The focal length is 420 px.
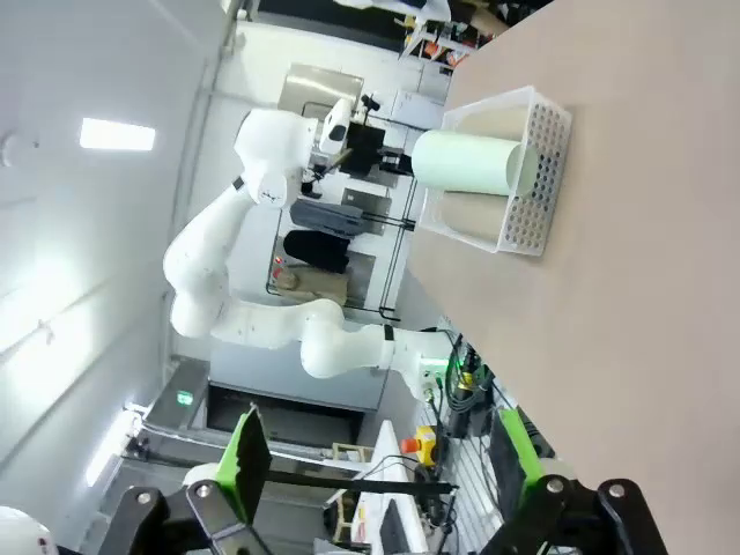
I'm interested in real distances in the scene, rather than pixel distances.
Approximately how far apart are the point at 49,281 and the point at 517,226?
2.308 m

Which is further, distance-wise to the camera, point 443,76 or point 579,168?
point 443,76

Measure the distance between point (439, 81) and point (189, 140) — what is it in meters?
2.477

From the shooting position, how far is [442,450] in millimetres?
960

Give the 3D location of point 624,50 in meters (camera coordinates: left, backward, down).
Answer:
(-0.288, -0.359, -0.276)

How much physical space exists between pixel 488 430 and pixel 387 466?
1.629 feet

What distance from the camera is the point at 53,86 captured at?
139.7 cm

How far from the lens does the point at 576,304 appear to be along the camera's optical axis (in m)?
0.418

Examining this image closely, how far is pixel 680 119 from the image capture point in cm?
28.3

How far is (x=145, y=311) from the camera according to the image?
331.4cm

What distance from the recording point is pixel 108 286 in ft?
8.284

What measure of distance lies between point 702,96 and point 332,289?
390.6 centimetres

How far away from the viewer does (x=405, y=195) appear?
157.97 inches

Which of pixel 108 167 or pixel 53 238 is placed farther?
pixel 108 167

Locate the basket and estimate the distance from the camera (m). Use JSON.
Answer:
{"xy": [541, 139], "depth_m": 0.458}

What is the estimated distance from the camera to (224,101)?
3.618m

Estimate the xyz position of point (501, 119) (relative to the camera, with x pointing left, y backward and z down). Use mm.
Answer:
(-173, -513, -232)

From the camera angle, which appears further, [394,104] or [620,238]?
[394,104]
